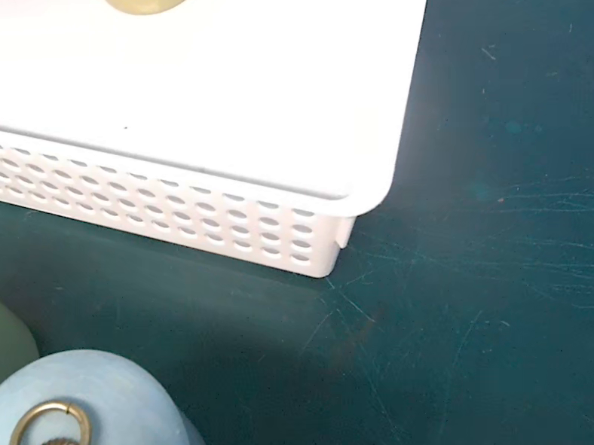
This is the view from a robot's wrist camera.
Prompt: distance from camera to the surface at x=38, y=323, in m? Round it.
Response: Somewhere near 0.26 metres.

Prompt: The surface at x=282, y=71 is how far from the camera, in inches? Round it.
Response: Somewhere near 14 inches.

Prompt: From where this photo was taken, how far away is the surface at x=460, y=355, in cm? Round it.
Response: About 26 centimetres from the camera.

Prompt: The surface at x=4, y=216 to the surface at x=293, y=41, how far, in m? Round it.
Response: My estimate is 0.22 metres.

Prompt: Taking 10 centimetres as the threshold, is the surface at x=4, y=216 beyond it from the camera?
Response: yes

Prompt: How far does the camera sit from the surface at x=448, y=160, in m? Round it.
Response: The depth is 0.32 metres.

